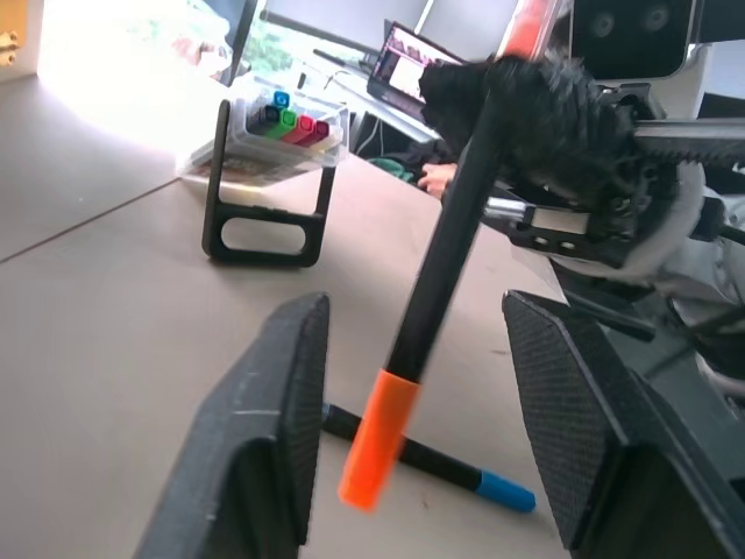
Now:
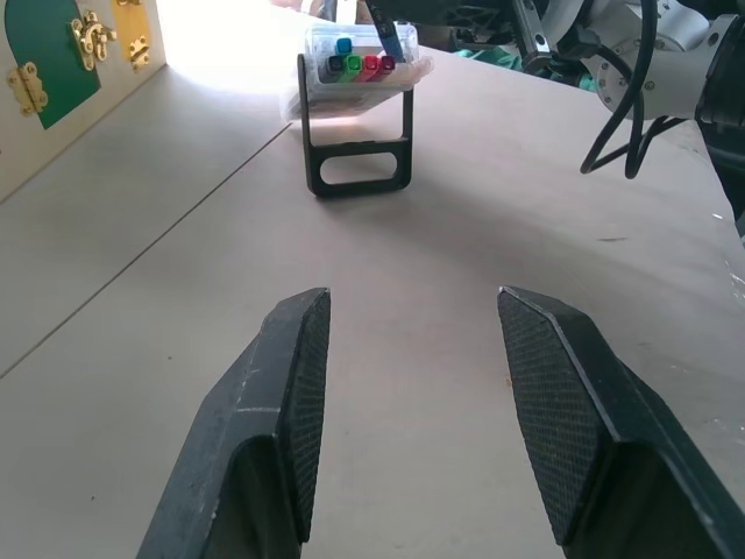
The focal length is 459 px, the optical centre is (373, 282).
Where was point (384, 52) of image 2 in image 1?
[320, 118]
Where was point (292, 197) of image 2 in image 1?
[179, 253]
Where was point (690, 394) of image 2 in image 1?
hidden
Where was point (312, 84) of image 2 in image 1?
[235, 132]
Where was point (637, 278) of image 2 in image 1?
hidden
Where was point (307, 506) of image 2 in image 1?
on the gripper
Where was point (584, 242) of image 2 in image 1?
[479, 351]
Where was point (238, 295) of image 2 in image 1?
[92, 363]
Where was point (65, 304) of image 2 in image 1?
out of view
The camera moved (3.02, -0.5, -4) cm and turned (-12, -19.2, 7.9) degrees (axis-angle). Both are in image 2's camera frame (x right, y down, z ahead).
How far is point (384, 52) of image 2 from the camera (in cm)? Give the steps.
Same point in image 1: (320, 118)
Lens distortion: small
With the camera's turn undone = (320, 118) rotated by (12, 19.2, -7.9) degrees = (446, -5)
Shift in x = 446 - 384 = 62 px
Pixels from centre = 446 - 373 = 73 px
Depth = (focal length * move right - pixels from centre * move ahead) / shift = (459 * 3.02 - 73 * (-4)) / 62 = (1386.18 - (-292)) / 62 = 1678.18 / 62 = 27.1 cm
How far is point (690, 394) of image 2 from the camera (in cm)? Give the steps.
Same point in image 1: hidden, so can't triangulate
Depth by eye: about 24.3 cm
